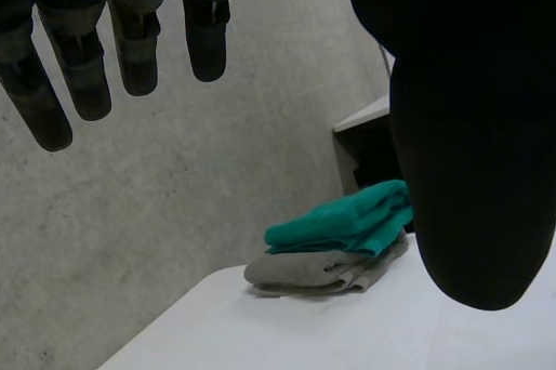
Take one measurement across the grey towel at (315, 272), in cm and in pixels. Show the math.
Actual size ≈ 22.7 cm
Endpoints: (253, 284), (393, 259)
Apparent size = √((393 − 253)² + (284 − 259)²) = 142 px
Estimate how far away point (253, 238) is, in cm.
117.7
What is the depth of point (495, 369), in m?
0.366
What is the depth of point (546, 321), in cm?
39.4
